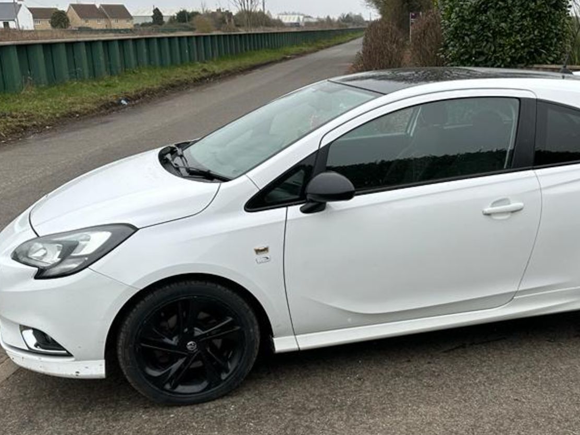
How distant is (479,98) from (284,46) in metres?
49.3

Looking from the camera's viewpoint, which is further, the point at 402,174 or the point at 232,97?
the point at 232,97

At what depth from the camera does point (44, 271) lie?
11.4 feet

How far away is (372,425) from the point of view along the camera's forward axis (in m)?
3.36

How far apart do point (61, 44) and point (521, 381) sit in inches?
713

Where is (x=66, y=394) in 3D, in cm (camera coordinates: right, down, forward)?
(-114, 91, 381)

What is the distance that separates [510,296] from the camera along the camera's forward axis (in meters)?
3.92

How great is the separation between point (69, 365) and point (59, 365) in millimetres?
48

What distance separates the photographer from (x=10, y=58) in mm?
17198

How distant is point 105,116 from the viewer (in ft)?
52.1

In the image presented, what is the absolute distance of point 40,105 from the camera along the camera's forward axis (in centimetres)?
1569

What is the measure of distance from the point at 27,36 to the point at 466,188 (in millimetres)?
30823

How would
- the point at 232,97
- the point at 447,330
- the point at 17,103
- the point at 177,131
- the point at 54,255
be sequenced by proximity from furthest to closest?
1. the point at 232,97
2. the point at 17,103
3. the point at 177,131
4. the point at 447,330
5. the point at 54,255

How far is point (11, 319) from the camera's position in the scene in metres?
3.54

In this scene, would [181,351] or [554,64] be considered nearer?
[181,351]

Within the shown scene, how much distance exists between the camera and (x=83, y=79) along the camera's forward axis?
20.5 meters

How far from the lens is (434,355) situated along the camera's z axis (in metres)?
4.06

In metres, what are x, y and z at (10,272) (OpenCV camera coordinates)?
(-1.31, 0.26, 3.55)

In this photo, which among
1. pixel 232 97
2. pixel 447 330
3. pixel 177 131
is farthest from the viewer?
pixel 232 97

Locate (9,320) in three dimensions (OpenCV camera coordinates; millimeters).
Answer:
(-1323, 490, 3567)

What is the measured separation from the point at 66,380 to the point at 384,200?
194cm

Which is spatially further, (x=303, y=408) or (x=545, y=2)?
(x=545, y=2)

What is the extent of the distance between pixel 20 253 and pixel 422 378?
211cm
